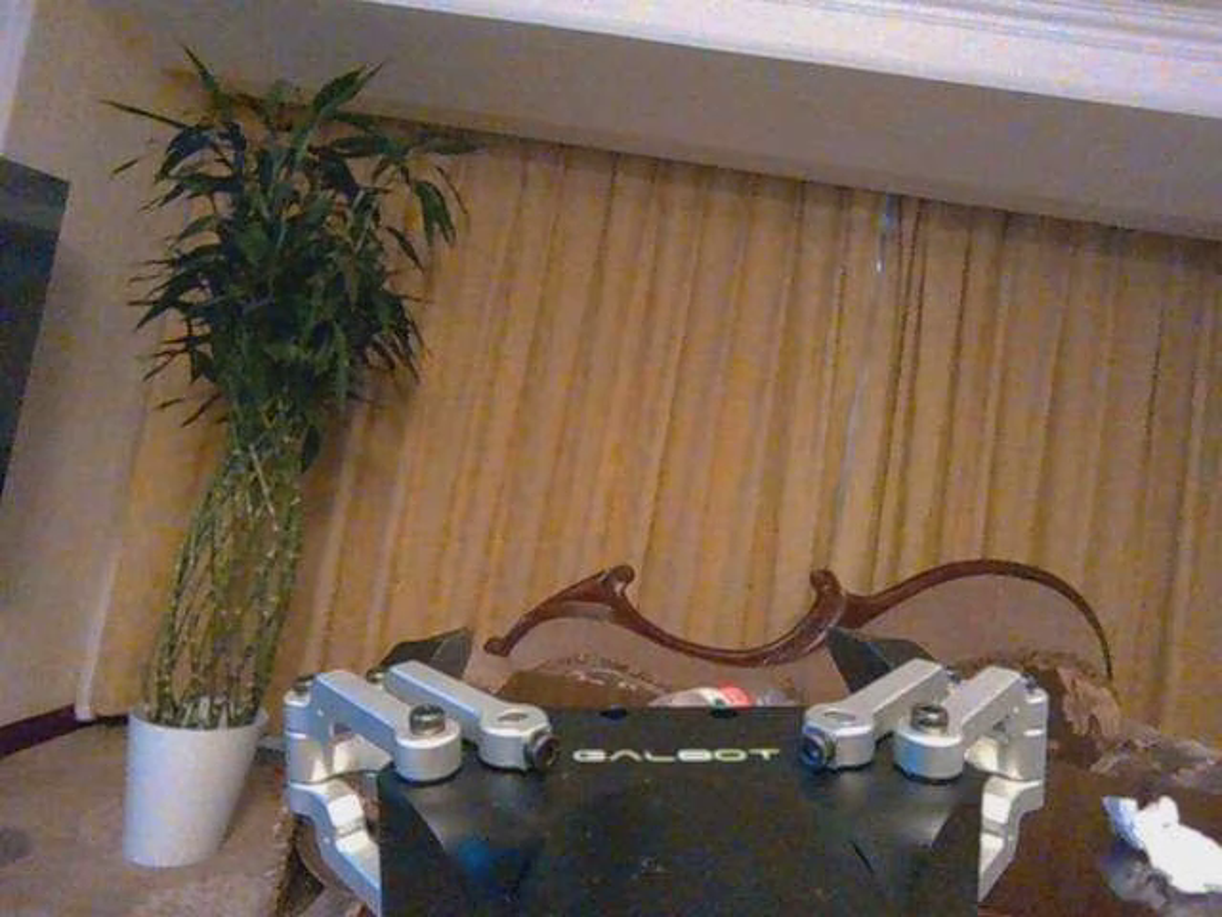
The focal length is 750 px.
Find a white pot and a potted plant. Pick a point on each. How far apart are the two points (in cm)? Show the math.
White pot: at (184, 772), depth ≈ 183.6 cm
Potted plant: at (287, 304), depth ≈ 194.4 cm
Offset in the image plane ≈ 119.6 cm
Depth offset = 194.4 - 183.6 = 10.8 cm
Distance = √(offset in the image plane² + depth offset²) = √(119.6² + 10.8²) = 120.1 cm
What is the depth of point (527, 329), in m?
2.69
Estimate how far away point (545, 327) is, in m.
2.69
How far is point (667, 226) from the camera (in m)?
2.71
